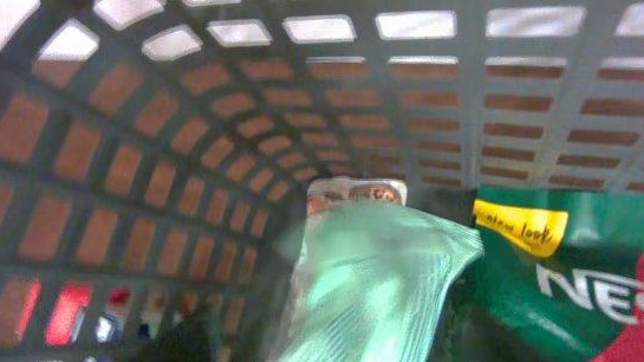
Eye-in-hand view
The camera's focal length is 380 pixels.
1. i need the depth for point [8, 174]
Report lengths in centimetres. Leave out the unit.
14.7
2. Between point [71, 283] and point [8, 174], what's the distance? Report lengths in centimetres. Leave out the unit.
5.4
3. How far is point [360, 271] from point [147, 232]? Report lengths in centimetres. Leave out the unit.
11.1
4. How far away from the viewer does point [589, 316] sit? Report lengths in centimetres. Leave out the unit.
16.9
